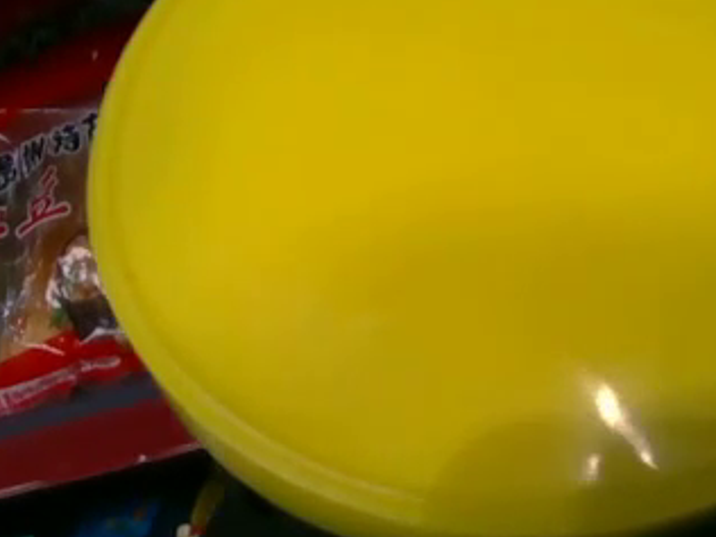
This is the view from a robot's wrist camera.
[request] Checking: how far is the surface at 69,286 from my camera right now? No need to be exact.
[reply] Roughly 20 inches from the viewpoint.
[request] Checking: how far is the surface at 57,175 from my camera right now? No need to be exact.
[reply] Roughly 21 inches from the viewpoint.
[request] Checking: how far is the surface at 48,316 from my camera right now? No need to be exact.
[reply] Roughly 20 inches from the viewpoint.
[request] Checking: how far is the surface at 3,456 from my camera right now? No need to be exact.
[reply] Roughly 20 inches from the viewpoint.
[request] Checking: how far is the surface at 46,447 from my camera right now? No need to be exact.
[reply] Roughly 20 inches from the viewpoint.
